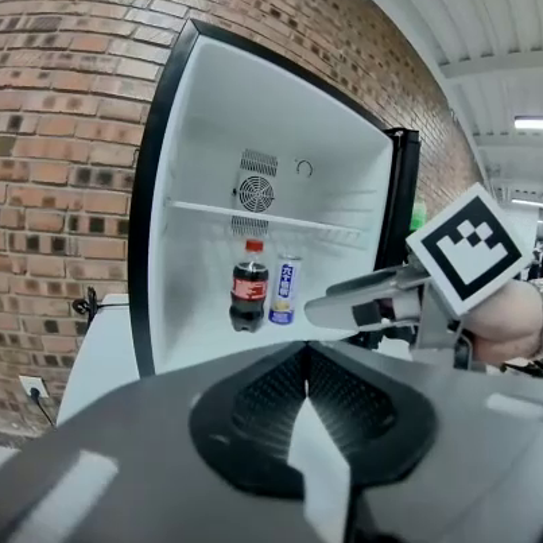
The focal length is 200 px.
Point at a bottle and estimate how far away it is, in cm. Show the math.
Location: (248, 274)
Edge pixels: (233, 283), (266, 287)
Size in the image = √((266 - 233)² + (287 - 283)²) = 33 px
Real size ≈ 5.4 cm
Distance = focal length × real size / size in the image = 200 × 5.4 / 33 = 32.7 cm
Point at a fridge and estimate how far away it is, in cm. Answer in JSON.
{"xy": [255, 150], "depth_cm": 42.6}
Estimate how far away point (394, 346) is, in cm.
45.2
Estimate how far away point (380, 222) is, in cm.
38.8
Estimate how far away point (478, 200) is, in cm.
10.8
